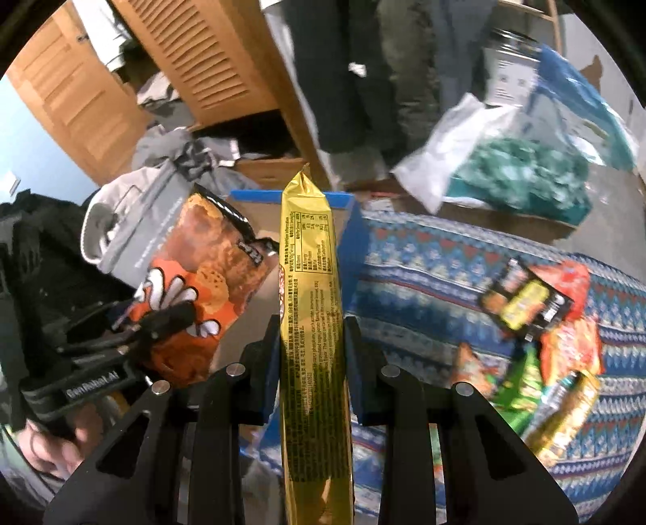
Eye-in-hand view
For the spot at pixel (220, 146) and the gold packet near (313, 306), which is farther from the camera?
spot at pixel (220, 146)
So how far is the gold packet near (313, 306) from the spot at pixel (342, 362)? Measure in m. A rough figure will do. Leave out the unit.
0.03
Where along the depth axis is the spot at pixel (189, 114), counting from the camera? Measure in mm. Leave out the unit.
825
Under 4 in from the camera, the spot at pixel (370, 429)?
nope
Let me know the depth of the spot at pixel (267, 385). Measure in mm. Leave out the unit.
75
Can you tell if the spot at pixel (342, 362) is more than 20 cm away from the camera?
nope
